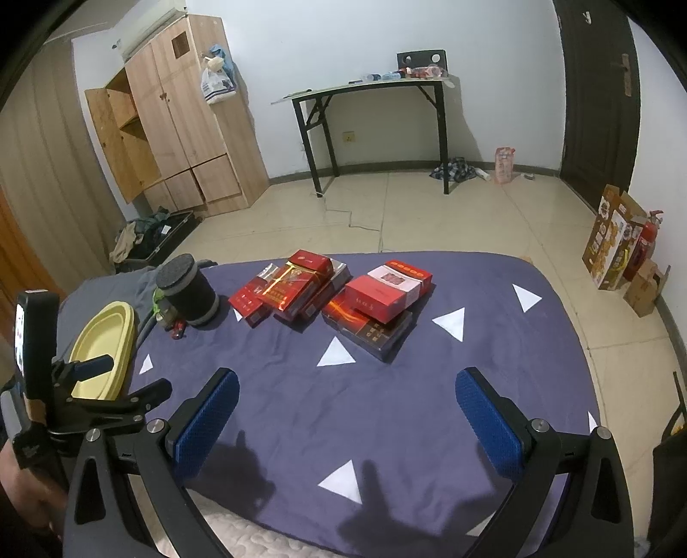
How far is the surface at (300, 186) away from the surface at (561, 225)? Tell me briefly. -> Around 2.1 m.
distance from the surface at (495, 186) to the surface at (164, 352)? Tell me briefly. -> Roughly 2.2 m in a straight line.
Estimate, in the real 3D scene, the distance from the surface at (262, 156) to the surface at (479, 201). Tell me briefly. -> ~1.9 m
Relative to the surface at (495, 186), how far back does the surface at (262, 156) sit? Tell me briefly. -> 0.5 m more distance.
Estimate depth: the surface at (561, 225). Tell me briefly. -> 1.3 m from the camera.
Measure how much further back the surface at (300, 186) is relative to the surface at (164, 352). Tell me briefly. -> I'd say 1.8 m.
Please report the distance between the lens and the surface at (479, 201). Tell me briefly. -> Around 1.6 m.
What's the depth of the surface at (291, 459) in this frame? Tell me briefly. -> It's 0.2 m away.
